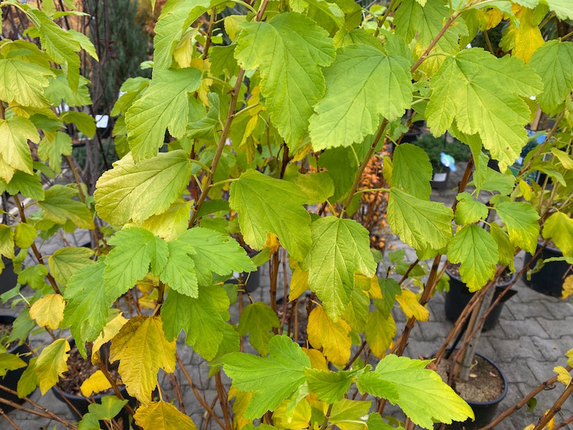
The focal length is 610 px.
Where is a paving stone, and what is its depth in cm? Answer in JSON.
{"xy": [522, 328], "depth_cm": 223.2}
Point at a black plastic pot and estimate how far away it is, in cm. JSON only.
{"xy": [464, 297], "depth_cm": 216.7}
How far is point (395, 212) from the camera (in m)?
0.947
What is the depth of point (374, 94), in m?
0.831
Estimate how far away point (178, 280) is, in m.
0.864
